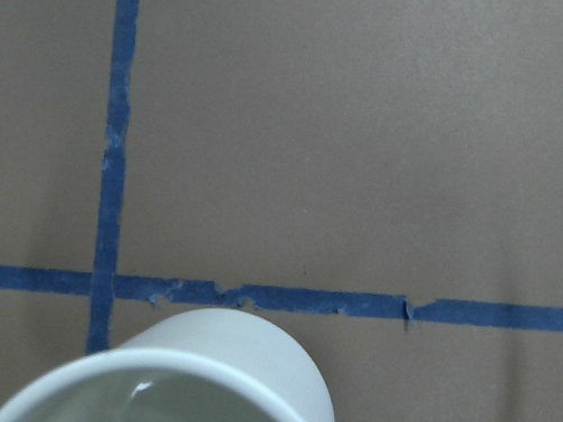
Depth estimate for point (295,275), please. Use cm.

21.1

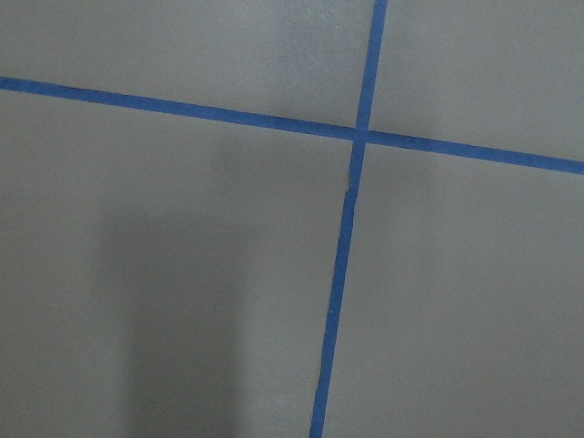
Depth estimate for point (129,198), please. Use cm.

33.3

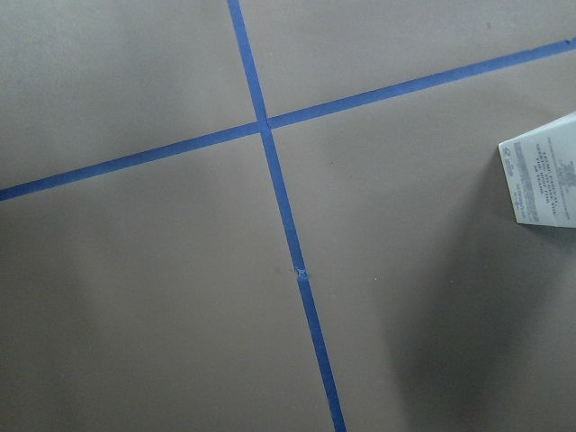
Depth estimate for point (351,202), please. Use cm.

37.7

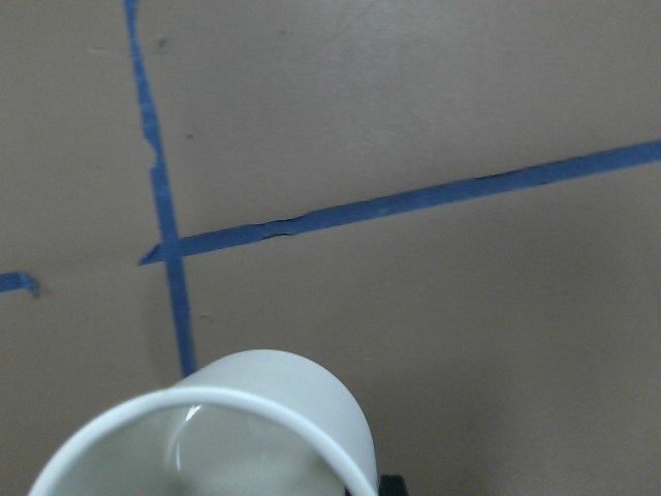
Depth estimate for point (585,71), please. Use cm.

23.2

